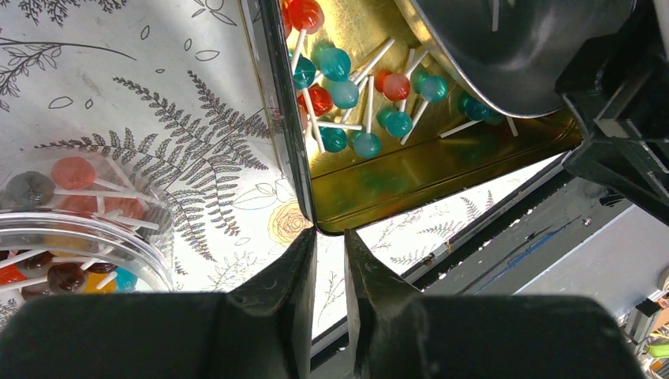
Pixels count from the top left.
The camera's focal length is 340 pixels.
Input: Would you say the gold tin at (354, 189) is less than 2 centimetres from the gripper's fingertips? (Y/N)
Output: N.
